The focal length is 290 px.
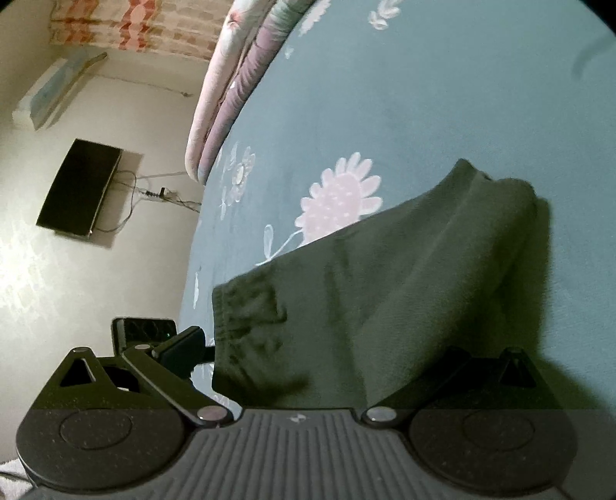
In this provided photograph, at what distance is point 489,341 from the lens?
0.111 meters

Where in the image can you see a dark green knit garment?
(384,287)

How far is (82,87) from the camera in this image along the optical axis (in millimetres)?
1670

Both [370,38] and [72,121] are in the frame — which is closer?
[370,38]

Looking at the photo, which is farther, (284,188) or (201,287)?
(201,287)

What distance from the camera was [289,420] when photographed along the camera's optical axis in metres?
0.056

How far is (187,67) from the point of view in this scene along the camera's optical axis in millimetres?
2090

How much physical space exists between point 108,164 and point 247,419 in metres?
2.169

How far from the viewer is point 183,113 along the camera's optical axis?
2.127 m

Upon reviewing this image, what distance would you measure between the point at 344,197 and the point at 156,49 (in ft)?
9.113

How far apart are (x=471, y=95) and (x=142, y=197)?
81.11 inches

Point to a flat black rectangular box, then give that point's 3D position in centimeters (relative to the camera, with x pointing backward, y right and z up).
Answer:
[81, 189], at (-146.3, -145.8, 50.2)

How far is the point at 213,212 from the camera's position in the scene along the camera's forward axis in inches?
36.63

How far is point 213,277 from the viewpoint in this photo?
72.7cm

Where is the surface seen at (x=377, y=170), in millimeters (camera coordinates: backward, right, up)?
(-244, 71, 85)

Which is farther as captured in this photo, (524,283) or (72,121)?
(72,121)

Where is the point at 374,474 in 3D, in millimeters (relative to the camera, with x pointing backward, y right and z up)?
(-38, 13, -36)

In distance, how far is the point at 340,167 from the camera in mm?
300

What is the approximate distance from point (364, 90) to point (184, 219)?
5.997ft
